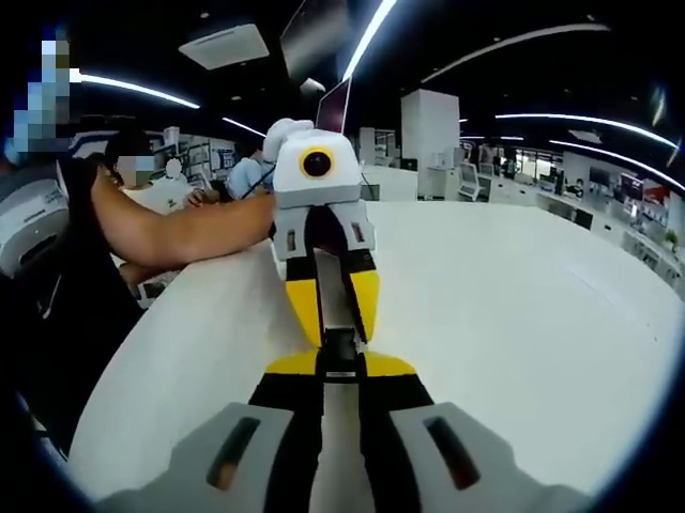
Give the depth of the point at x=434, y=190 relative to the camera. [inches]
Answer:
170
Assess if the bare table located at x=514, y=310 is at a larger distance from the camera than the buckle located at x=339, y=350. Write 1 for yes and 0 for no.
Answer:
1
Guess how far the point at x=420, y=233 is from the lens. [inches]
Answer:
15
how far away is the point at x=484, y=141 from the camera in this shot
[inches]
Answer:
162
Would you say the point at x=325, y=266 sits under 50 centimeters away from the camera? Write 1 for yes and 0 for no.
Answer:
1
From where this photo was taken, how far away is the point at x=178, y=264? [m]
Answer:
0.28
